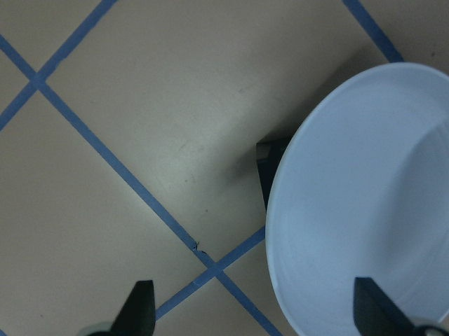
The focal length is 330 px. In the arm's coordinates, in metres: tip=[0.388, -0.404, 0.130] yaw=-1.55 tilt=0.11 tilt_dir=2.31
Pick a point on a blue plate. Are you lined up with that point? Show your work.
Blue plate: at (365, 203)
Spot straight below the gripper: (253, 205)
Offset right in the image ≈ 0.087 m
Offset up in the image ≈ 0.011 m
Image right, in the arm's axes = (cos(yaw), sin(yaw)) = (cos(-1.55), sin(-1.55)) = (0.021, -1.000)
Image up, in the arm's axes = (-sin(yaw), cos(yaw)) = (1.000, 0.021)
Move = offset right * image right + offset up * image up = 0.087 * (0.021, -1.000) + 0.011 * (1.000, 0.021) = (0.013, -0.087) m
Goal = tip + move = (0.388, -0.404) + (0.013, -0.087) = (0.401, -0.491) m
Distance to move = sqrt(0.013^2 + (-0.087)^2) = 0.088 m
Lined up (within 0.02 m)? 0.088 >= 0.02, so no
